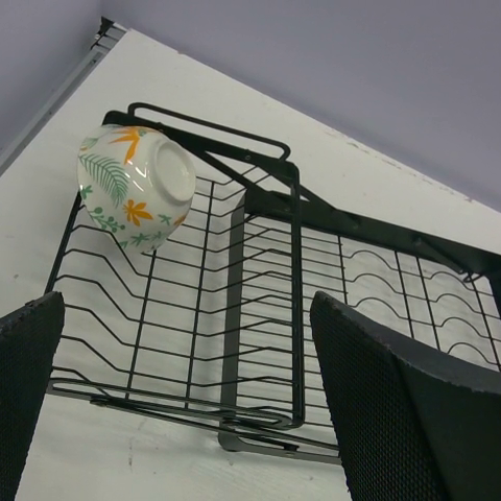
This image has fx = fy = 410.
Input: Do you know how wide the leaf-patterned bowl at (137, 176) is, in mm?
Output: 103
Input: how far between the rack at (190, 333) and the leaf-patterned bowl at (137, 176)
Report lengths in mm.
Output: 195
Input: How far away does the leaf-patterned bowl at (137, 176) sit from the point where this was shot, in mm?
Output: 311
